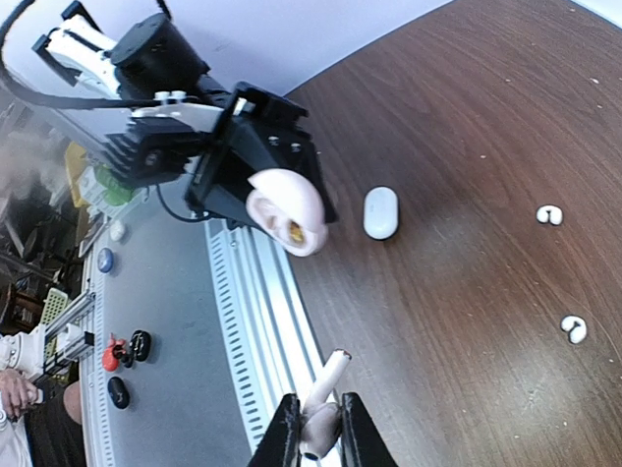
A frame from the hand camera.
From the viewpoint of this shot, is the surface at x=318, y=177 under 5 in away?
No

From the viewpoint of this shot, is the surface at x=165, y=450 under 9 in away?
No

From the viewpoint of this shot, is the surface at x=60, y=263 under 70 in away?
No

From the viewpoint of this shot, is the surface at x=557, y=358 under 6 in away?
No

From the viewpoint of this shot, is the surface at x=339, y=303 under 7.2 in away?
No

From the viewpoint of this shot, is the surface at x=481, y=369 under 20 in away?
Yes

